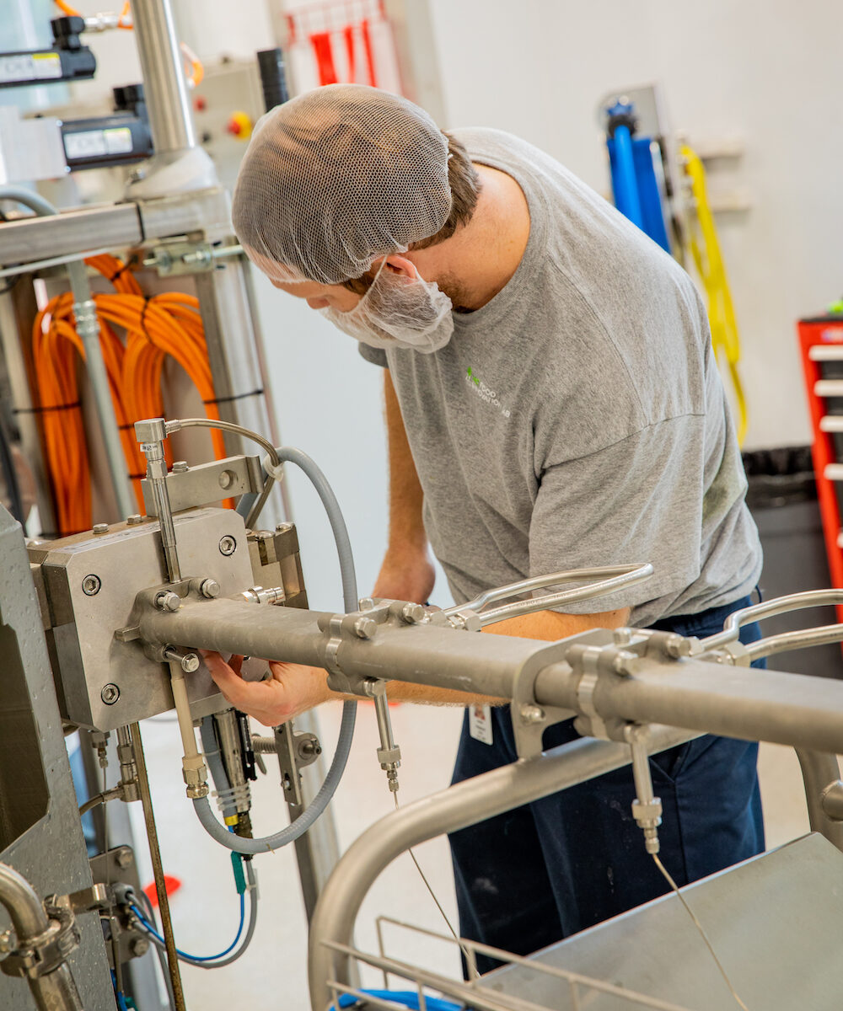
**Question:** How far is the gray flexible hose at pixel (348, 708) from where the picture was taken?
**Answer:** 1.6 meters.

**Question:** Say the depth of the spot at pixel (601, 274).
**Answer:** 1.7 meters.

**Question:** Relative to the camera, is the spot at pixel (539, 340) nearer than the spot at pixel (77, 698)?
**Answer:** Nope.

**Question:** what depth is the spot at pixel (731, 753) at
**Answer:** 1.8 meters.

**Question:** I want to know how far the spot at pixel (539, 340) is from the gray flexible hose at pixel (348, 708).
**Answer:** 0.4 meters.

